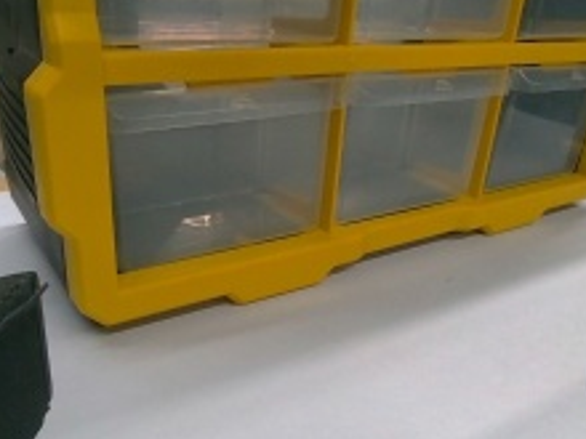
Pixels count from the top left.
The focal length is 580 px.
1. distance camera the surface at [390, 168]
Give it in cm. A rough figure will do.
33 cm.
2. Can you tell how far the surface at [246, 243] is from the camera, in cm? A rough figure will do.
28 cm.
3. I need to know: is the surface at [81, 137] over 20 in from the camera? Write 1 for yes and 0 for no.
0
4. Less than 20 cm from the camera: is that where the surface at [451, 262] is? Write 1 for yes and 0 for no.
0
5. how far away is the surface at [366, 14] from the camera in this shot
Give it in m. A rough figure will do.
0.28 m.
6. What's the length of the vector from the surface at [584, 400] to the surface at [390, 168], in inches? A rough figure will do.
6 in.
